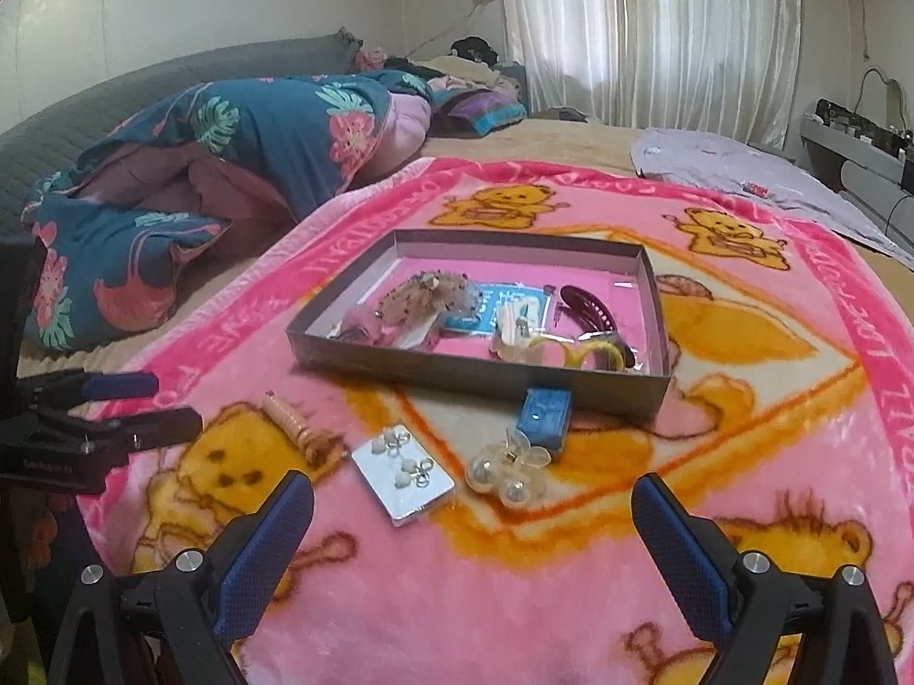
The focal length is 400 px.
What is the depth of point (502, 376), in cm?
27.2
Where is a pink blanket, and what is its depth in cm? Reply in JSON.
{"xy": [803, 460], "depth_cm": 21.2}
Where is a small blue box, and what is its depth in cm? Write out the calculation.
Position in the image: (545, 416)
Edges: (519, 411), (568, 425)
Apparent size = sqrt((568 - 519)^2 + (425 - 411)^2) = 51 px
Physical size: about 3.2 cm
Depth = focal length * physical size / apparent size = 400 * 3.2 / 51 = 25.1 cm
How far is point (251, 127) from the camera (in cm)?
47.0
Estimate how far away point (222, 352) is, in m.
0.370
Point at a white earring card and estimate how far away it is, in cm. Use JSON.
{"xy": [405, 475], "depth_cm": 22.2}
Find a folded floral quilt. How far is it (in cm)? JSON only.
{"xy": [215, 154], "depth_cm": 46.2}
